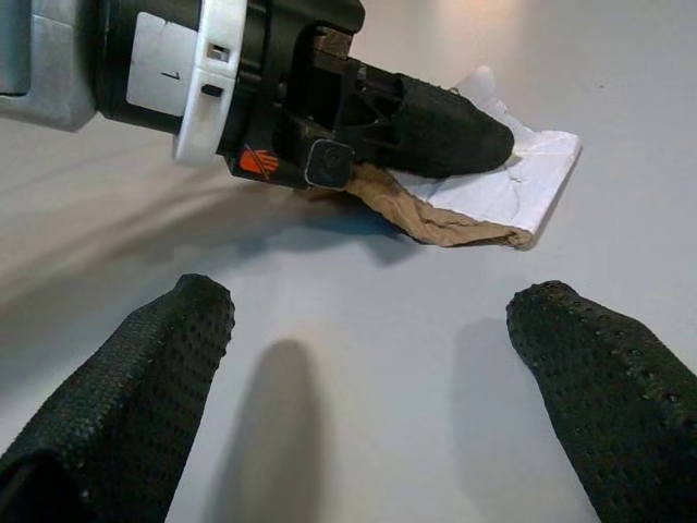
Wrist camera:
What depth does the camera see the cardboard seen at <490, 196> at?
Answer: 6 inches.
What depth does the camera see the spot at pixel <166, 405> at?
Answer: 3 inches.
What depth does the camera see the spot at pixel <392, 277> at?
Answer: 6 inches.
